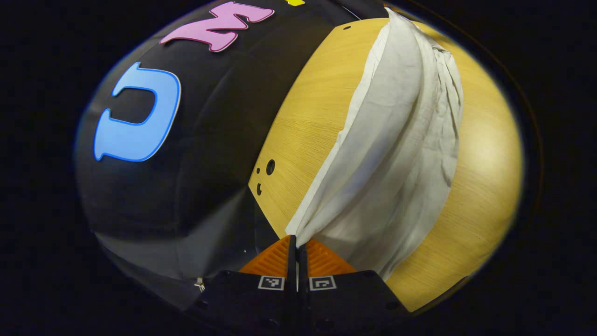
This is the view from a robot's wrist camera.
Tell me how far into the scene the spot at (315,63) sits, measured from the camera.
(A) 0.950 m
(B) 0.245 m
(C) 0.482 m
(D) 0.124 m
(C)

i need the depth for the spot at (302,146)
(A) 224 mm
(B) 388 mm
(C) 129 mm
(B)

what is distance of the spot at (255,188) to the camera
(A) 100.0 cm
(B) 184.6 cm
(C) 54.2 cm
(C)

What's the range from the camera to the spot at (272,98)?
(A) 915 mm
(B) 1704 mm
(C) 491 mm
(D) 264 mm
(C)

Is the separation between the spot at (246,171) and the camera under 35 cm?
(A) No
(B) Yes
(A)

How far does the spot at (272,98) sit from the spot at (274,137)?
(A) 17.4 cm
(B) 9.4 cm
(A)

